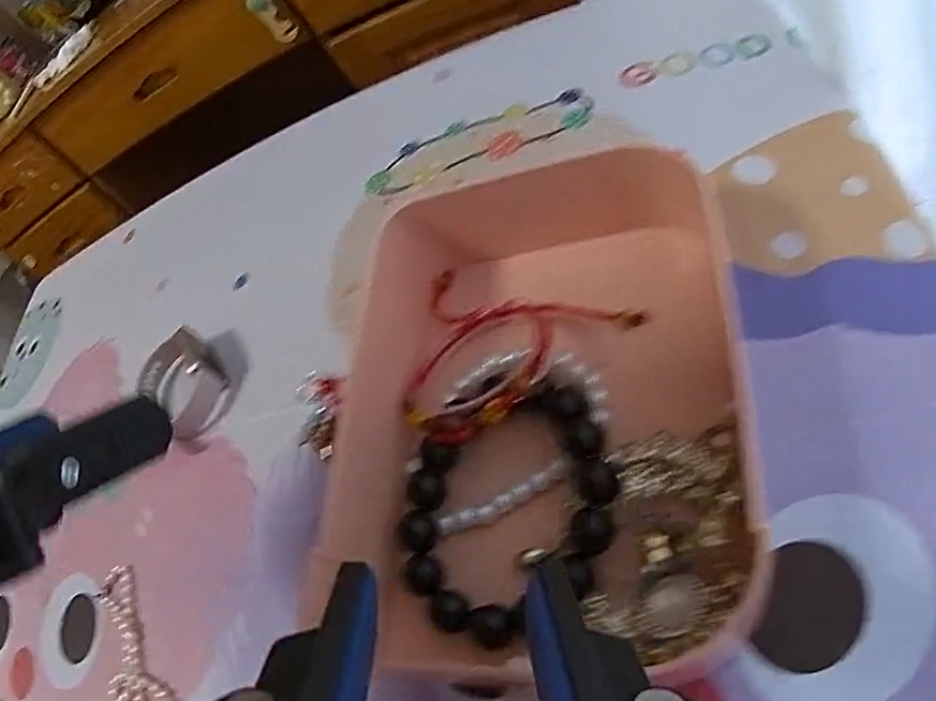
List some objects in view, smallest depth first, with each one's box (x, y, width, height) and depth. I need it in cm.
- black bead bracelet: [397, 377, 223, 273]; 19.0 cm
- red string bracelet: [402, 270, 246, 174]; 22.9 cm
- white pearl bracelet: [437, 352, 172, 184]; 23.3 cm
- pink plastic tray: [301, 146, 467, 537]; 24.9 cm

